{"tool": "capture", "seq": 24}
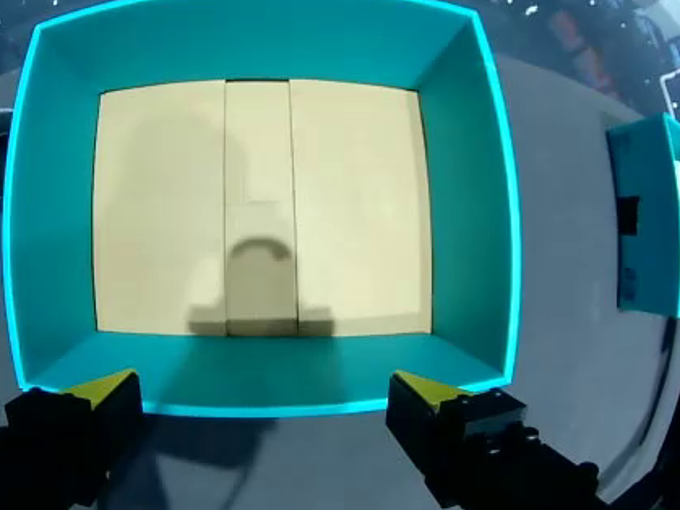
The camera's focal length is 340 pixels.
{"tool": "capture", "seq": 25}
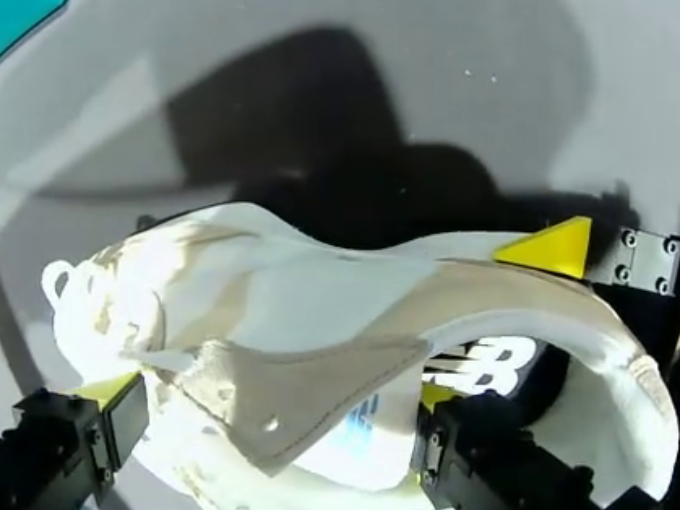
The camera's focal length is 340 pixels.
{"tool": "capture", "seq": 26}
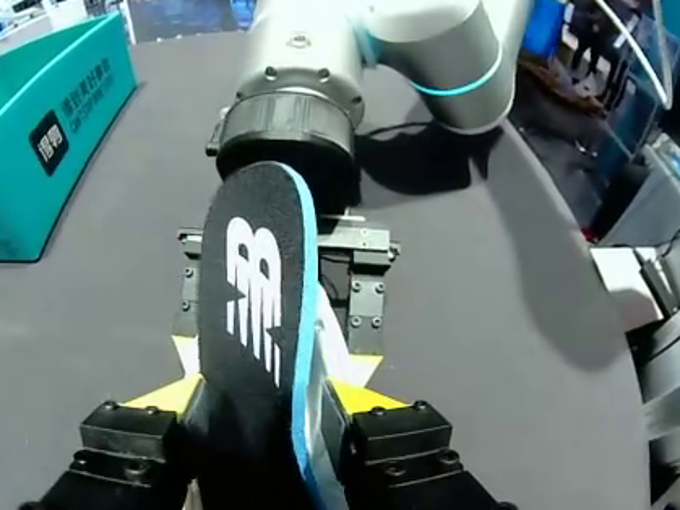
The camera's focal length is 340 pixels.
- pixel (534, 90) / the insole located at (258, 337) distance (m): 3.378
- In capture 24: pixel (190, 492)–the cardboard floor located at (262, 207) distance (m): 0.351
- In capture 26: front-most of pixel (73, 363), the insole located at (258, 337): insole located at (258, 337)
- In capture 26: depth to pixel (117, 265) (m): 0.258
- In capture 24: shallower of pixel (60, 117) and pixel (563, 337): pixel (60, 117)
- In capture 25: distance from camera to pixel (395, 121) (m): 0.150
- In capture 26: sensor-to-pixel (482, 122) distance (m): 0.292
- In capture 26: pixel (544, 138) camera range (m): 1.947
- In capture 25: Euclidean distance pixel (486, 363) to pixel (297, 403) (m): 0.084
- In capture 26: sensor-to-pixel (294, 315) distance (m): 0.100
